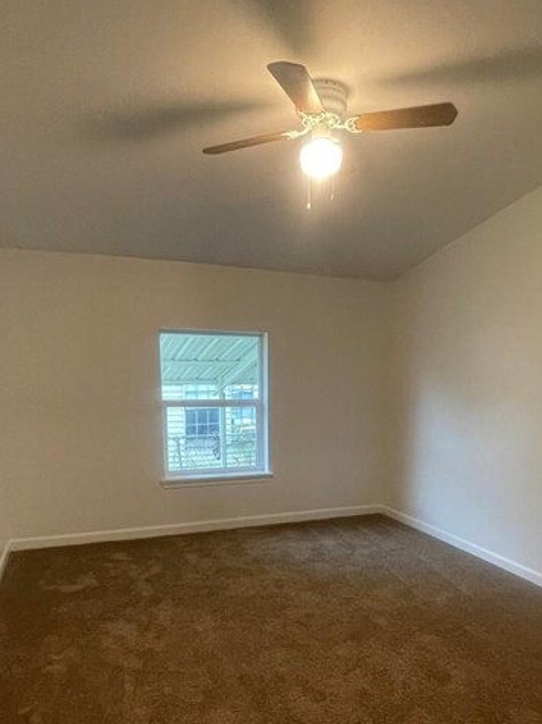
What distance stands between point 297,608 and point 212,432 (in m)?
2.08

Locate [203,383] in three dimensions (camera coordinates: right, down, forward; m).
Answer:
(-0.58, 0.25, 4.49)

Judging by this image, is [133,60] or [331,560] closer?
[133,60]

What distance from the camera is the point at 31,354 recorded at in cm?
397

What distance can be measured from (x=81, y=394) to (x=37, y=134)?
1.90 metres

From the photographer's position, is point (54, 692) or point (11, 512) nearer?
point (54, 692)

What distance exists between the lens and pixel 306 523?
4.51 metres

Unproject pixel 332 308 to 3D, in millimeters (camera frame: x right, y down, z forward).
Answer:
(576, -406, 4840)

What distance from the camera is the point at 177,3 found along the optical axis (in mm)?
2007

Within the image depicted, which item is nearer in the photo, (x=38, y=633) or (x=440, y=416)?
(x=38, y=633)

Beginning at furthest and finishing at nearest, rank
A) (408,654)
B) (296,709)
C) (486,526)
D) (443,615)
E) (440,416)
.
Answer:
(440,416) > (486,526) > (443,615) > (408,654) > (296,709)

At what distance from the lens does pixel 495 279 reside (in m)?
3.68

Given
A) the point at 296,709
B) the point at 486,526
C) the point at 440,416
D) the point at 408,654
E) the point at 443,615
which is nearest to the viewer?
the point at 296,709

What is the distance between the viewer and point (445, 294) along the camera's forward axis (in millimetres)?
4237

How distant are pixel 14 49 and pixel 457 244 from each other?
3.07m

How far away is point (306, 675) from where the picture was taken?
79.3 inches

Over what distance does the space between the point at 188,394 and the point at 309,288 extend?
4.74 feet

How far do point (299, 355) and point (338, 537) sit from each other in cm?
167

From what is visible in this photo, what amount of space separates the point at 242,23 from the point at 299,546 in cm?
319

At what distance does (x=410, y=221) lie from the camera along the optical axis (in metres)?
3.84

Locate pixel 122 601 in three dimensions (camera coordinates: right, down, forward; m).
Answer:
(-0.90, 1.46, 2.82)

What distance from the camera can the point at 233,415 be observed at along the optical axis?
15.0 ft

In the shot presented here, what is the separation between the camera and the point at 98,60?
2250 mm
